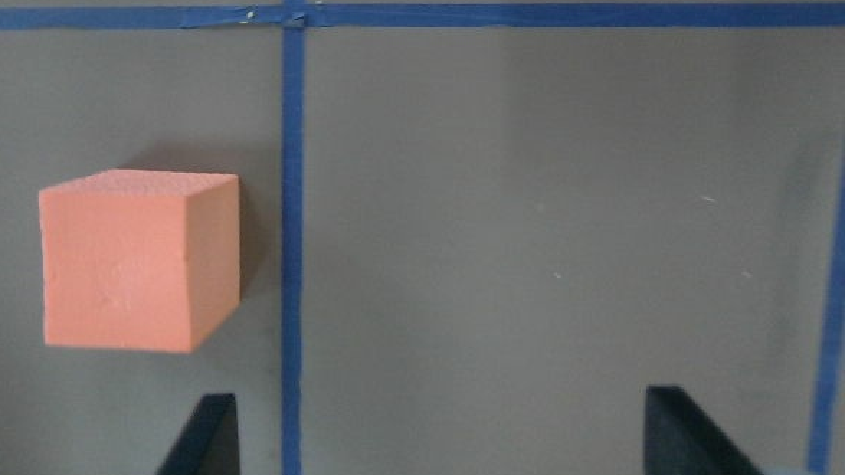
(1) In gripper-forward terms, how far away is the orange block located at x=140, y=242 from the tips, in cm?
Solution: 9.0
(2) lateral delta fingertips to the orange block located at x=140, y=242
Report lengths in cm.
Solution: 10.5 to the left
